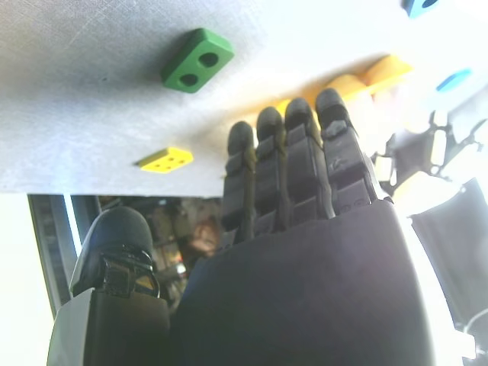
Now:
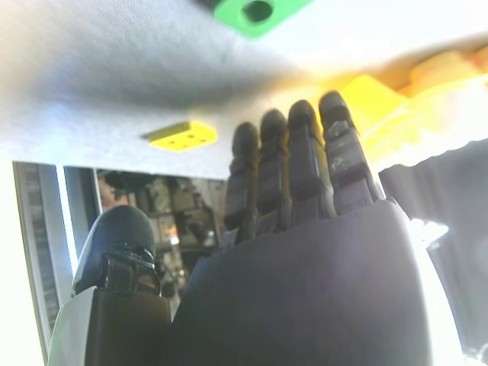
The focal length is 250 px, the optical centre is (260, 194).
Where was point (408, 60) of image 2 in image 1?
[317, 85]
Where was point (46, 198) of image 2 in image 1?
[59, 229]
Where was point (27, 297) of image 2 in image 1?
[48, 316]
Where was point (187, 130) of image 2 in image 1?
[167, 154]
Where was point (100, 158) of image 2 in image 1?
[103, 186]
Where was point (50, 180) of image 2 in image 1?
[61, 212]
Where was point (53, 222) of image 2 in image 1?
[66, 249]
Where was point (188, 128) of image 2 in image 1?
[168, 153]
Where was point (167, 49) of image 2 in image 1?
[142, 105]
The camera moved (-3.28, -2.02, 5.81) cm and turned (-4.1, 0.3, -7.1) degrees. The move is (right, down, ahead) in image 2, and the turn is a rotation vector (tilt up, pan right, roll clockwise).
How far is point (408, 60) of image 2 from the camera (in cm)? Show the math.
In image 1: (317, 85)
Lens distortion: small
Corrected for the turn = (317, 85) rotated by (4.1, -0.3, 7.1) degrees = (332, 71)
Shift in x = 332 - 408 = -76 px
Pixels from centre = 332 - 260 = 72 px
Depth = (focal length * move right - pixels from centre * move ahead) / shift = (250 * (-3.28) - 72 * 5.81) / (-76) = (-820 - 418.32) / (-76) = -1238.32 / (-76) = 16.3 cm
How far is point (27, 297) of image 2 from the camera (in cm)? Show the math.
In image 1: (48, 316)
Lens distortion: too large to triangulate
Estimated depth ≈ 32.9 cm
